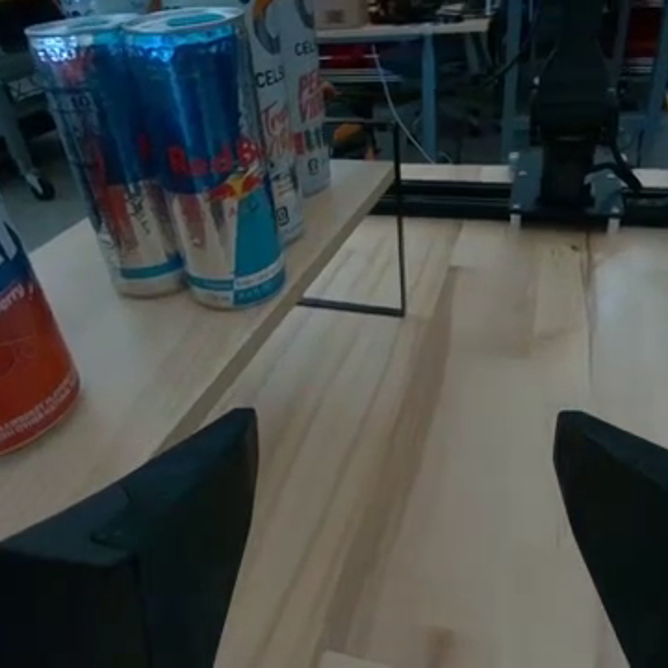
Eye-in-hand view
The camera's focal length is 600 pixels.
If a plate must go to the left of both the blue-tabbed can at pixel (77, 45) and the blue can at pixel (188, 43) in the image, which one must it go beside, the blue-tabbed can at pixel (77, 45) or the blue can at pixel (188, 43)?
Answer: the blue-tabbed can
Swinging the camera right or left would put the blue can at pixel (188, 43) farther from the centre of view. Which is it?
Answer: right
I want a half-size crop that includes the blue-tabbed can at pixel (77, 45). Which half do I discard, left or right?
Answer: right
